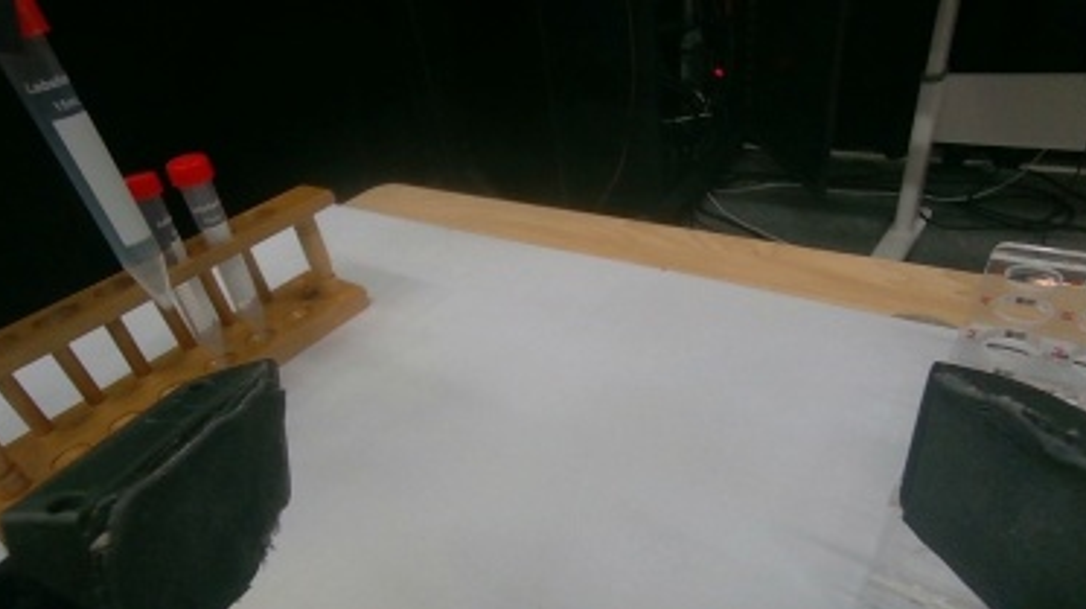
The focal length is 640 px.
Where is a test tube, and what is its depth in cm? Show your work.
Location: (39, 80)
Opposite edges: (64, 169), (105, 148)
Span in the image = √((105 - 64)² + (169 - 148)²) = 46 px
Physical span ≈ 1.6 cm
Distance from the camera = focal length × physical span / span in the image = 640 × 1.6 / 46 = 22.3 cm
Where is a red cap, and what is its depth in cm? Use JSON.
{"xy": [187, 167], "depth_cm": 33.2}
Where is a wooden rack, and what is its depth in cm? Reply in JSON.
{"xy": [312, 301], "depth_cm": 43.5}
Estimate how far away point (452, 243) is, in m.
0.511
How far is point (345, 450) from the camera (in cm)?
32.9
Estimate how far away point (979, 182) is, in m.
1.707
